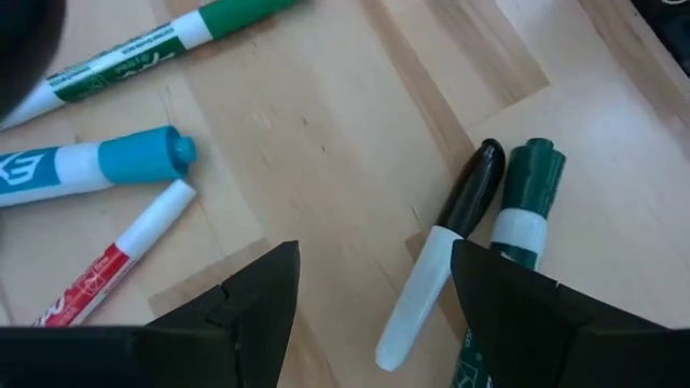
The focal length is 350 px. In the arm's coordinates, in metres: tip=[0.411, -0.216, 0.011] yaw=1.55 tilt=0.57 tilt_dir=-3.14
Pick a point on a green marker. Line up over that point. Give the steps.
Green marker: at (516, 231)
Where the gripper would land: (376, 260)
Error right in the image ≈ 0.046 m
Error up in the image ≈ 0.009 m
Image right, in the arm's axes = (cos(yaw), sin(yaw)) = (cos(1.55), sin(1.55)) = (0.021, 1.000)
Image up, in the arm's axes = (-sin(yaw), cos(yaw)) = (-1.000, 0.021)
Move = error right × image right + error up × image up = 0.046 × (0.021, 1.000) + 0.009 × (-1.000, 0.021) = (-0.008, 0.046) m
New position = tip + move = (0.411, -0.216) + (-0.008, 0.046) = (0.403, -0.170) m
Distance to move = √((-0.008)² + 0.046²) = 0.047 m
Lined up already (within 0.02 m)? 0.047 ≥ 0.02, so no
